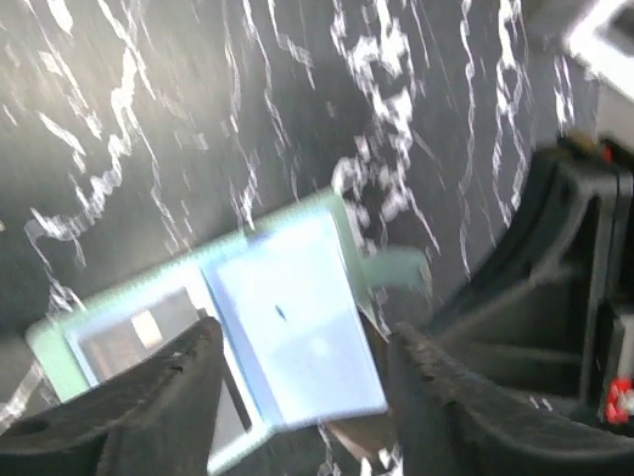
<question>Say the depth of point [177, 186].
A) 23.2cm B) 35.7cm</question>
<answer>A) 23.2cm</answer>
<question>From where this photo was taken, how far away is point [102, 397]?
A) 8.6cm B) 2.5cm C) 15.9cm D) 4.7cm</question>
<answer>A) 8.6cm</answer>
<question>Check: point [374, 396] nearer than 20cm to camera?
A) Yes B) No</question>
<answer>B) No</answer>
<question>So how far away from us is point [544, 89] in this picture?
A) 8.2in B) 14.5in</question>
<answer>B) 14.5in</answer>
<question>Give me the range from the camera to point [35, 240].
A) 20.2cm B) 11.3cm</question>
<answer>A) 20.2cm</answer>
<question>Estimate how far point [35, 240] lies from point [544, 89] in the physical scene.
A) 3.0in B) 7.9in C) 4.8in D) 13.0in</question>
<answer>D) 13.0in</answer>
